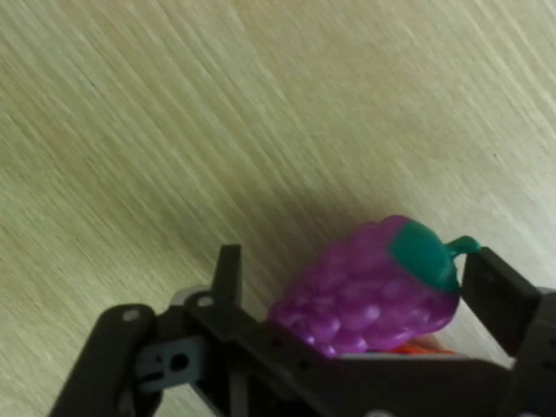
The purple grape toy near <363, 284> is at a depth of 0.136 m.
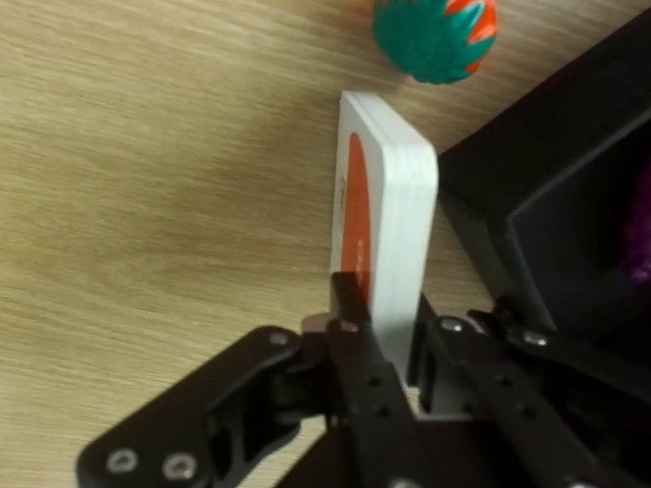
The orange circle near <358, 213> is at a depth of 0.160 m.
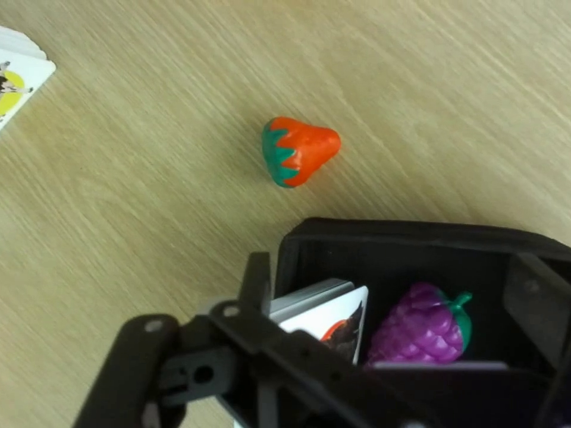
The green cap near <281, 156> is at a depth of 0.261 m.
